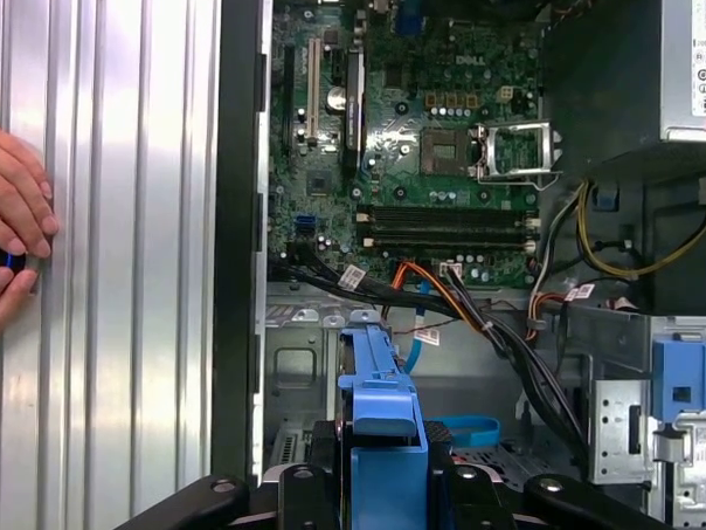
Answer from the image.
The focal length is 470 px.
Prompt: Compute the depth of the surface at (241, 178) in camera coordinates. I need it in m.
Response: About 0.244 m

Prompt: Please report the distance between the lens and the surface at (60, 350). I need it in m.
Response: About 0.406 m

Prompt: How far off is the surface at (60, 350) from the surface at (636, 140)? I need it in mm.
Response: About 482 mm

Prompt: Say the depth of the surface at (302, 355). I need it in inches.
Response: About 16.3 in

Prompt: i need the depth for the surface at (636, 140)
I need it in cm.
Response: About 30.0 cm

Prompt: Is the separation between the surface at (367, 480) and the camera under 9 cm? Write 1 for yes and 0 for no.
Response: 0

